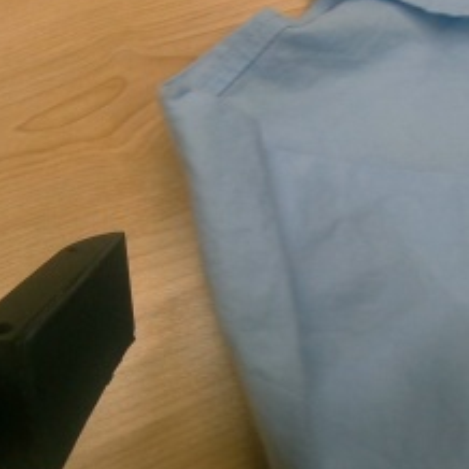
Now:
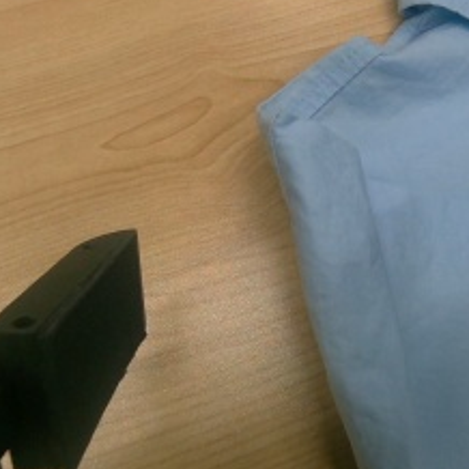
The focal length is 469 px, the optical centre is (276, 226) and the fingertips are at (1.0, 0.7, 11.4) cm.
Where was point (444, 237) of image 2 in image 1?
[352, 203]
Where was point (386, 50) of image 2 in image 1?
[297, 23]
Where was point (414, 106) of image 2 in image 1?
[328, 77]
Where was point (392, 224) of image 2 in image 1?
[296, 192]
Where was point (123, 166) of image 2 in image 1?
[37, 148]
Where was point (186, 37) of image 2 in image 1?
[102, 17]
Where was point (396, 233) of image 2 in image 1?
[300, 200]
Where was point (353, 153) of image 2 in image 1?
[252, 123]
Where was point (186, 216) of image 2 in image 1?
[100, 194]
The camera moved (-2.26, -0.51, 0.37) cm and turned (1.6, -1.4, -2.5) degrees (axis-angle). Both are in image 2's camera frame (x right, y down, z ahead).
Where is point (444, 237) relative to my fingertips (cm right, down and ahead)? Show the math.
In image 1: (352, 203)
Lens distortion: small
Without the rotation = (352, 203) rotated by (-1.6, 1.4, 2.5) degrees = (364, 220)
Parallax in x = 364 - 444 = -80 px
Pixels from centre = 364 - 276 = 88 px
Depth = (focal length × move right - pixels from centre × move ahead) / parallax = (469 × (-2.26) - 88 × 0.37) / (-80) = (-1059.94 - 32.56) / (-80) = -1092.5 / (-80) = 13.7 cm
Right of the camera = (x - centre x) × depth / focal length = (444 - 276) × 13.7 / 469 = 4.9 cm
Down from the camera = (y - centre y) × depth / focal length = (237 - 226) × 13.7 / 469 = 0.3 cm
From the fingertips = (right, down, depth) - fingertips = (4.9, 0.3, 13.7) - (1.0, 0.7, 11.4) = (3.9, -0.4, 2.3) cm
Is that point where the fingertips would close? no
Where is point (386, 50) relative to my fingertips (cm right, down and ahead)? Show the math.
In image 1: (297, 23)
Lens distortion: small
Without the rotation = (297, 23) rotated by (-1.6, 1.4, 2.5) degrees = (317, 39)
Parallax in x = 317 - 386 = -69 px
Pixels from centre = 317 - 276 = 41 px
Depth = (focal length × move right - pixels from centre × move ahead) / parallax = (469 × (-2.26) - 41 × 0.37) / (-69) = (-1059.94 - 15.17) / (-69) = -1075.11 / (-69) = 15.6 cm
Right of the camera = (x - centre x) × depth / focal length = (386 - 276) × 15.6 / 469 = 3.7 cm
Down from the camera = (y - centre y) × depth / focal length = (50 - 226) × 15.6 / 469 = -5.9 cm
From the fingertips = (right, down, depth) - fingertips = (3.7, -5.9, 15.6) - (1.0, 0.7, 11.4) = (2.7, -6.6, 4.2) cm
Is that point where the fingertips would close? no
